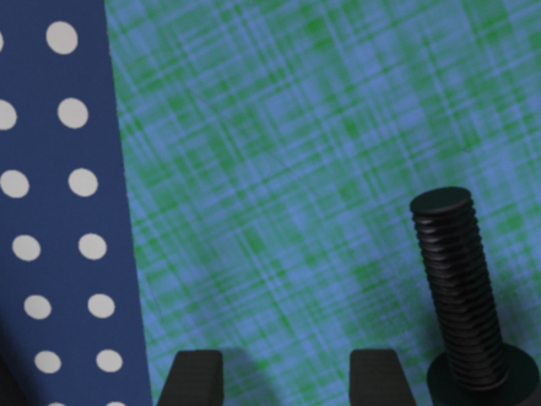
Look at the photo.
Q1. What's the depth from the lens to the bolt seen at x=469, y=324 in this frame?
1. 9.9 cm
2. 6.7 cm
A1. 1.

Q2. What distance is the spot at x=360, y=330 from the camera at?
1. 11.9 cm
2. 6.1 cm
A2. 1.

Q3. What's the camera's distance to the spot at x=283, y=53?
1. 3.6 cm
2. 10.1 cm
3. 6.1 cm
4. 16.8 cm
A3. 2.

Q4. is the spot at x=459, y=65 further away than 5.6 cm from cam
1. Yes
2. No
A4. 1.

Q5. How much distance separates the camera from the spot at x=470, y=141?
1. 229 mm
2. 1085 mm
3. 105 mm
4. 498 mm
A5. 3.

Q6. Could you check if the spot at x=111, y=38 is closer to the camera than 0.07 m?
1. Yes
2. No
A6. 2.

